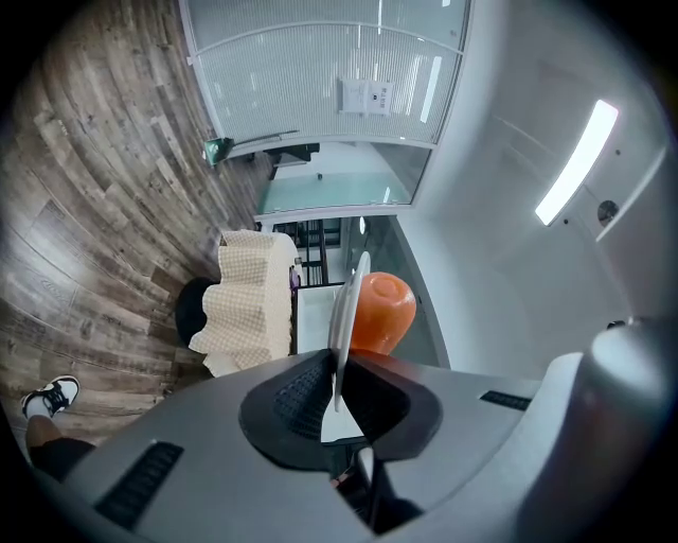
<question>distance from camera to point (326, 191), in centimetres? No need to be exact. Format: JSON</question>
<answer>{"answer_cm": 216}</answer>
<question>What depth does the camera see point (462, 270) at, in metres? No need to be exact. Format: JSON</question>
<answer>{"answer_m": 1.76}</answer>
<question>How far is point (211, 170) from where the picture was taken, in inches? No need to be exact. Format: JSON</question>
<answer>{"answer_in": 40}</answer>
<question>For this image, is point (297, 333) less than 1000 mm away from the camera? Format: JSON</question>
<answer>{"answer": true}</answer>
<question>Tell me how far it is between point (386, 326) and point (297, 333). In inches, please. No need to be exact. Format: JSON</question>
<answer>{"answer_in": 29}</answer>
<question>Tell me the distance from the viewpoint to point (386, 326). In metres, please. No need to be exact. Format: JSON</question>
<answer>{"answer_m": 0.10}</answer>
